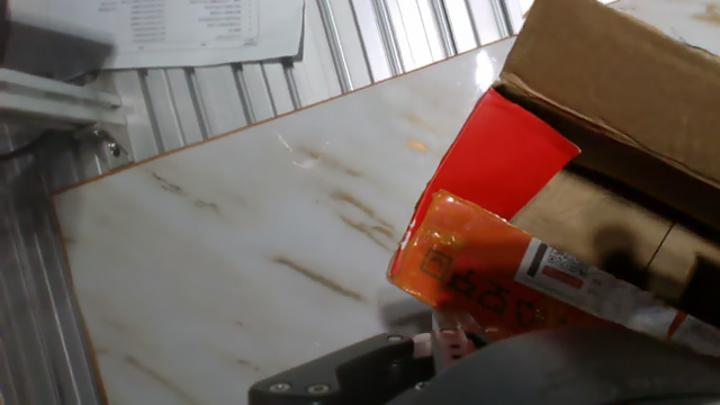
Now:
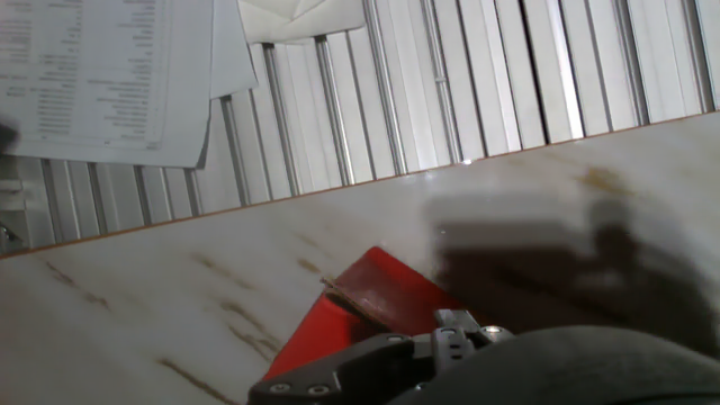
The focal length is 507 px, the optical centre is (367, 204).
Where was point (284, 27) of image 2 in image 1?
out of view
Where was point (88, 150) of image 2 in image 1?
[185, 54]
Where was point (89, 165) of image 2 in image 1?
[186, 71]
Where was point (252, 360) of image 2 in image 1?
[367, 248]
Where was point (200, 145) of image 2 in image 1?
[298, 35]
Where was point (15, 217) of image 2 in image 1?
[118, 130]
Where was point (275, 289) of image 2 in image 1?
[384, 173]
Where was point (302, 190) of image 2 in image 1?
[402, 69]
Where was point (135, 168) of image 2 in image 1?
[233, 67]
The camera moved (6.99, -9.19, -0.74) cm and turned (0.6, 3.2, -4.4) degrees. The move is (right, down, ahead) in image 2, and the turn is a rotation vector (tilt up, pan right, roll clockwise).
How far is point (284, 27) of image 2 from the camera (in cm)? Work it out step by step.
Same point in image 1: out of view, so can't triangulate
Estimated depth: about 41.6 cm
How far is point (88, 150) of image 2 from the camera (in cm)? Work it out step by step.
Same point in image 1: (185, 54)
Lens distortion: small
Without the rotation = (185, 54) rotated by (-0.6, -3.2, 4.4) degrees = (165, 42)
Disparity in y = 42 - 150 = -108 px
Pixels from centre = 42 - 204 = -162 px
Depth = (focal length * move down - pixels from centre * move ahead) / disparity = (507 * (-9.19) - (-162) * (-0.74)) / (-108) = (-4659.33 - 119.88) / (-108) = -4779.21 / (-108) = 44.3 cm
